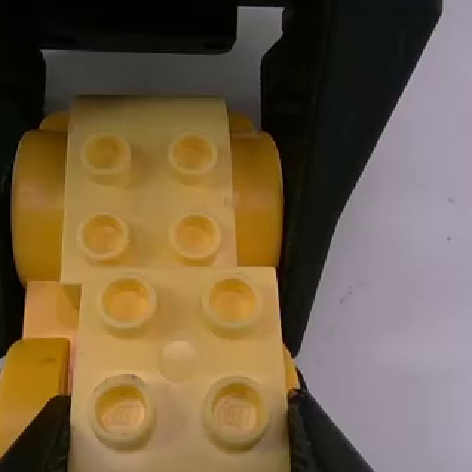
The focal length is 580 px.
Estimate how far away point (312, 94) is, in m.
0.10
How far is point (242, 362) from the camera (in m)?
0.09
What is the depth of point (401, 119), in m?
0.17
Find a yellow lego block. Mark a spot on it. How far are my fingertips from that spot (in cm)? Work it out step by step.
Where the fingertips would meet: pixel (178, 428), depth ≈ 9.5 cm
Yellow lego block: pixel (180, 460), depth ≈ 8.1 cm
Ahead = object depth − fingertip depth = 8.1 − 9.5 = -1.4 cm
Right of the fingertips ≈ 0.0 cm
Down from the fingertips ≈ -0.1 cm
Distance = √(ahead² + right² + down²) = √((-1.4)² + 0.0² + (-0.1)²) = 1.4 cm
